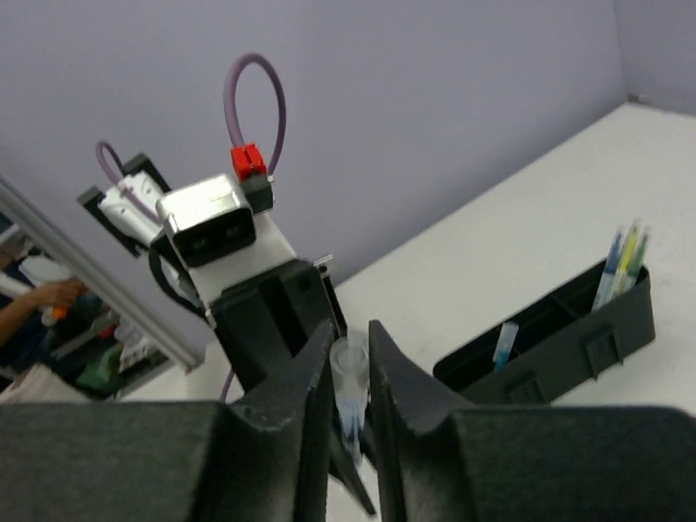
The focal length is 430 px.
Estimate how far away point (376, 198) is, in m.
0.823
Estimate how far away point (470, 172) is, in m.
0.847
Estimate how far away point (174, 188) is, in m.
0.715
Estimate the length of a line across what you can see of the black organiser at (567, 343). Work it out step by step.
True size: about 10.2 cm
Edge pixels: (530, 306), (578, 384)
Size in the image = sqrt((578 - 530)^2 + (384 - 306)^2) = 92 px
